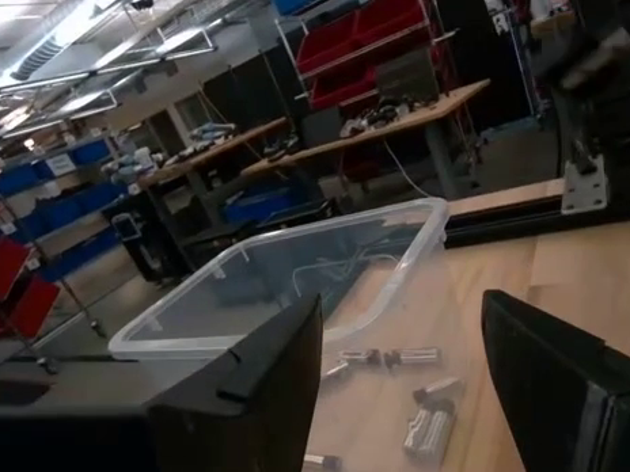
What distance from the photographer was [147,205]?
3.557m

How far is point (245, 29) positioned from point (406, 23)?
73.14 inches

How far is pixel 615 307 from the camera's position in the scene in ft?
1.181

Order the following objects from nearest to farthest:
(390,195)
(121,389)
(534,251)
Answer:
(534,251) < (121,389) < (390,195)

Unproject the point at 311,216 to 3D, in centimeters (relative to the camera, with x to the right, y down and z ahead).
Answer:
(-1.1, -10.9, 245.7)

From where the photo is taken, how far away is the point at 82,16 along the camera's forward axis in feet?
14.585

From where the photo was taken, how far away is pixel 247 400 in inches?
2.35

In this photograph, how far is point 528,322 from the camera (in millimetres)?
81

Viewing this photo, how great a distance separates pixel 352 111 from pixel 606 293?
259.7 cm

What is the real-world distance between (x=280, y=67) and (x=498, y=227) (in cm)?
367.9

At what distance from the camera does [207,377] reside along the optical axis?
2.64 inches

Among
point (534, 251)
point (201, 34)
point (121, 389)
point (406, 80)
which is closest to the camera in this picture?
point (534, 251)

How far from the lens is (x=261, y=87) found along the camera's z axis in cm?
403.6

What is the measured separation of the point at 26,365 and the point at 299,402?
4.254 metres

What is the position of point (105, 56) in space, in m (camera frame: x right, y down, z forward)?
(-2.218, -1.920, 4.907)

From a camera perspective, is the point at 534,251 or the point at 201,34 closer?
the point at 534,251

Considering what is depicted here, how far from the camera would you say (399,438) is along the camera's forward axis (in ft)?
1.074

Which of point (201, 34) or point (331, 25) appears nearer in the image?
point (331, 25)

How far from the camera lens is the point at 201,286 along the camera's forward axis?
0.440 m

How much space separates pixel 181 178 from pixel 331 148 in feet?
4.718

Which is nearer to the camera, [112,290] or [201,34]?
[112,290]

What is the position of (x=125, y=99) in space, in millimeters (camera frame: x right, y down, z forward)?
(-2059, -1499, 5035)

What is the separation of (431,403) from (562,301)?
17.1cm
